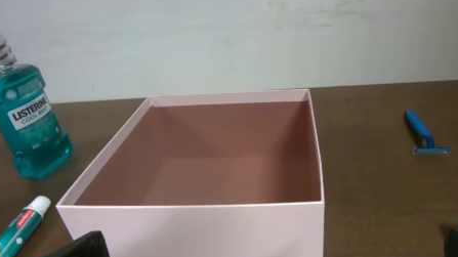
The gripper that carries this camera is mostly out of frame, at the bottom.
The white label, left or right of the fingertips, and how much? Measure in inches. Use signs: + is left.
Answer:
11.5
Determine if the end effector, advanced 5 inches along its pointing direction, would still be short of the white label. Reply YES or NO.
Answer:
YES.
Hey, is the bottle seen at <9, 93> within 7 inches of your fingertips right now? Reply YES or NO.
Answer:
NO.
